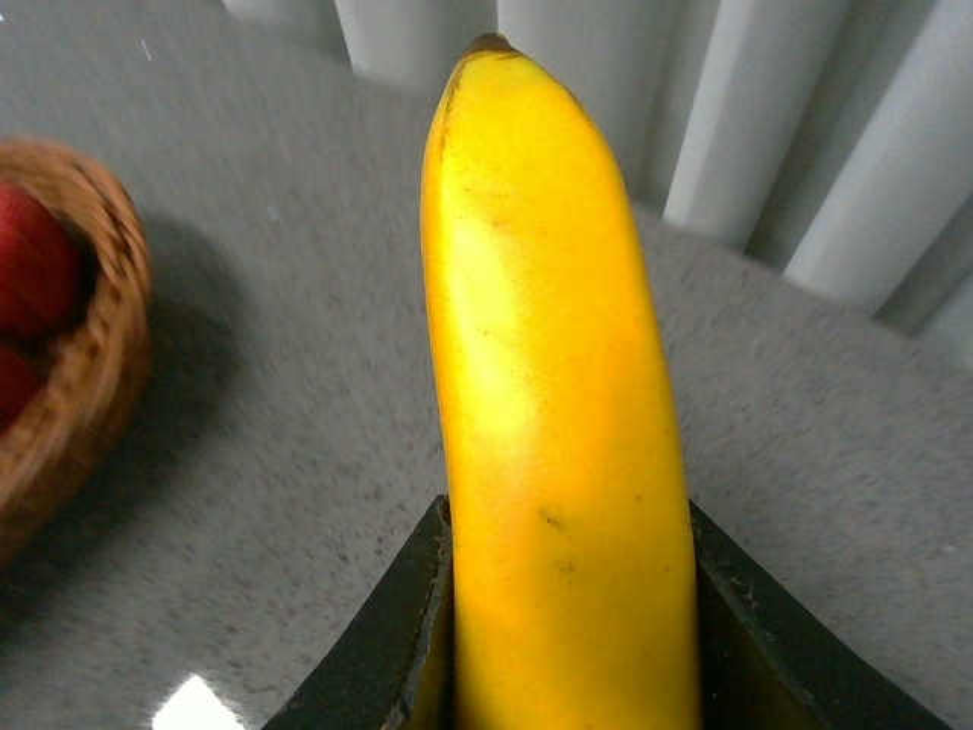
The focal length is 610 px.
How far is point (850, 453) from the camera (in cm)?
24.8
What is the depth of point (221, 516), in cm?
24.7
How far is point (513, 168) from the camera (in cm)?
7.9
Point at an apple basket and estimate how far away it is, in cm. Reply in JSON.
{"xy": [76, 418], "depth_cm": 22.3}
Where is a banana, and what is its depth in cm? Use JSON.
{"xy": [572, 539], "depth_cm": 6.8}
